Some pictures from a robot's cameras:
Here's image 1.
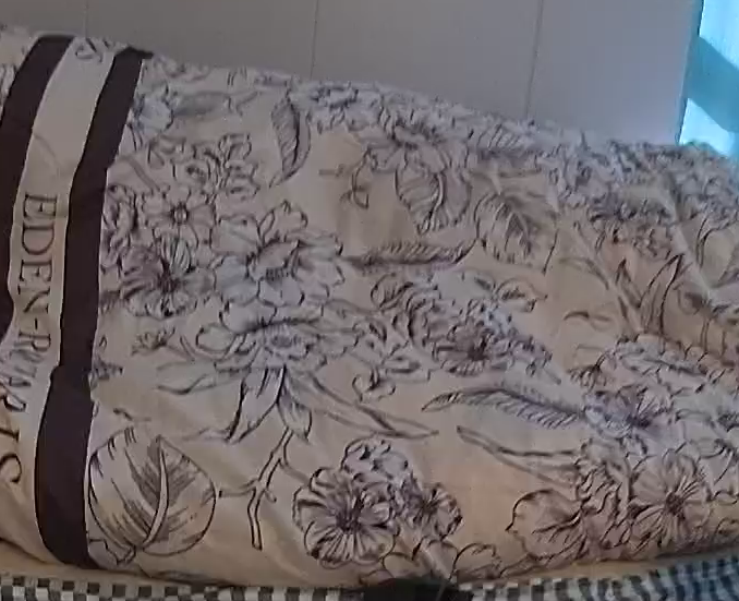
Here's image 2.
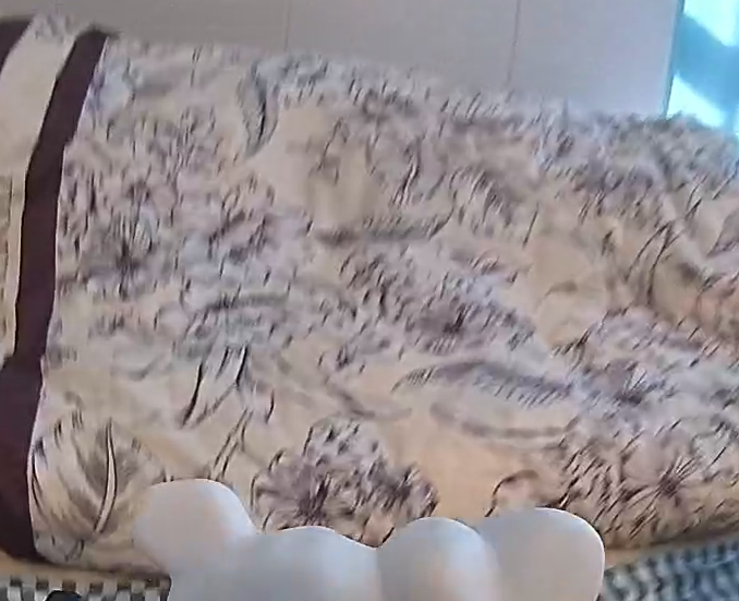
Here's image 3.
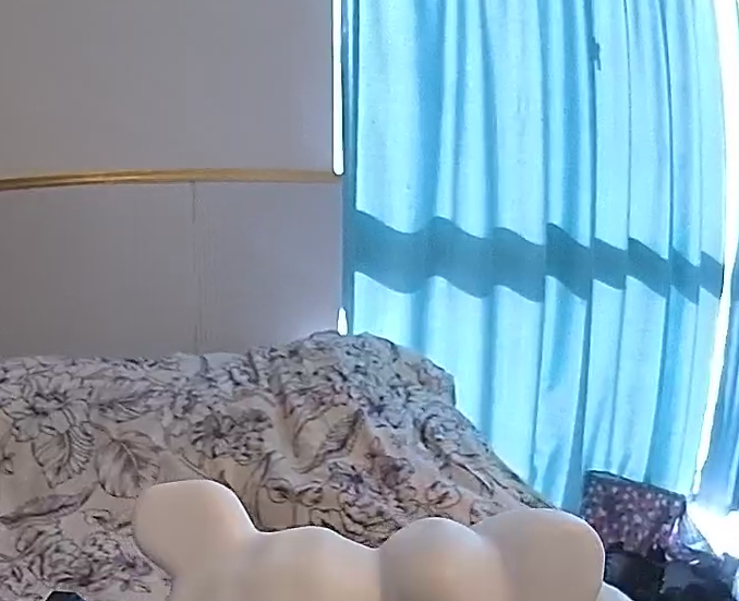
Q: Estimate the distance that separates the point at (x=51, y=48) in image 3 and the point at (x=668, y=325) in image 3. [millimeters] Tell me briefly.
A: About 1961 mm, straight-line.
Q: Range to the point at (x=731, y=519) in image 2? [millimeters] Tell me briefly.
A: That's 473 mm.
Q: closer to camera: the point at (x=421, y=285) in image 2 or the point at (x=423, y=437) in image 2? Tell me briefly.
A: That's the point at (x=423, y=437) in image 2.
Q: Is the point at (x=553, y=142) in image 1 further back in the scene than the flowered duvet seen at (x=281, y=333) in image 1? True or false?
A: True.
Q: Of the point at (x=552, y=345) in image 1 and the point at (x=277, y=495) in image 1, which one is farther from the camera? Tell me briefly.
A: The point at (x=552, y=345) in image 1 is farther.
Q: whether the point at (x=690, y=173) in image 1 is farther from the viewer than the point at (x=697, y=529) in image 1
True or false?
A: True.
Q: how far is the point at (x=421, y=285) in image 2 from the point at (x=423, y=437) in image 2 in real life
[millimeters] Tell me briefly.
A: About 179 mm.
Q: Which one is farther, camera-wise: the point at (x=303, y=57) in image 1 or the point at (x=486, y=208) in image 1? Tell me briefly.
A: The more distant is the point at (x=303, y=57) in image 1.
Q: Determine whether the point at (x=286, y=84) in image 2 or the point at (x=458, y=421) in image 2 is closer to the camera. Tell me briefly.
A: The point at (x=458, y=421) in image 2 is closer.
